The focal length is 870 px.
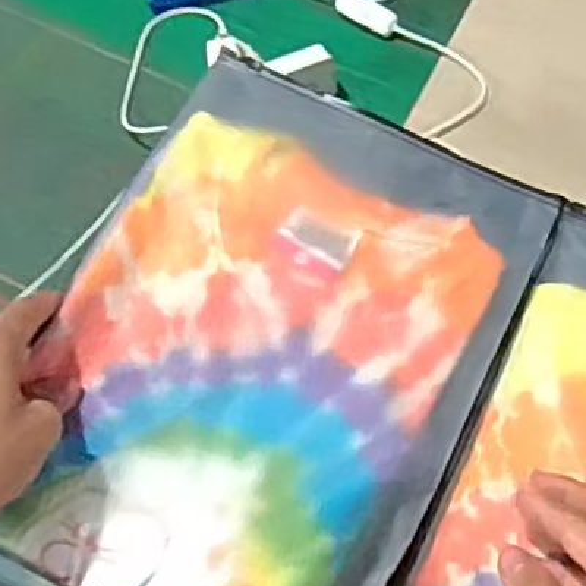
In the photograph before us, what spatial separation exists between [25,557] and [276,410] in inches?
5.93

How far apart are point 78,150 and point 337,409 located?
371mm

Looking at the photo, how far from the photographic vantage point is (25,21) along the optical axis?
31.43 inches

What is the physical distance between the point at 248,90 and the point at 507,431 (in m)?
0.287

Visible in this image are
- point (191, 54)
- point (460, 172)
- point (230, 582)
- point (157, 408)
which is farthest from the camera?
point (191, 54)

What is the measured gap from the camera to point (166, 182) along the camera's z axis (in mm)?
557

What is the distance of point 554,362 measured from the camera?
0.519 meters

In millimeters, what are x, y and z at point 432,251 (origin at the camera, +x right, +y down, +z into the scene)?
(89, -26, 542)

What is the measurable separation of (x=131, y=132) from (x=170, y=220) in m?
0.225

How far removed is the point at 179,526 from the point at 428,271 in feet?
0.680

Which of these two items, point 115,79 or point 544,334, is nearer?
point 544,334

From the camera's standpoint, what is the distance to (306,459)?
49.2cm

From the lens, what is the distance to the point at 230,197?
55.7cm

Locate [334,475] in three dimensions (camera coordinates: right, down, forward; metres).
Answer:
(0.024, 0.101, 0.487)

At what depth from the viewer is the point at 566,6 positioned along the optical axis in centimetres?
76.2

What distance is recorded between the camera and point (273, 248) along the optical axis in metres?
0.545

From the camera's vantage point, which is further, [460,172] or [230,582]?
[460,172]

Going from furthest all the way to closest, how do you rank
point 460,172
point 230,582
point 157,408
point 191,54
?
1. point 191,54
2. point 460,172
3. point 157,408
4. point 230,582

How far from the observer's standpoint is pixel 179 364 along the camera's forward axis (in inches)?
20.80

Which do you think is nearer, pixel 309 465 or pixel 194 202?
pixel 309 465

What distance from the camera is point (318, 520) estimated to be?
47.6cm

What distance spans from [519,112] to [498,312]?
26.2 centimetres

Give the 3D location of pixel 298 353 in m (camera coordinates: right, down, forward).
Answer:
(0.004, 0.037, 0.529)
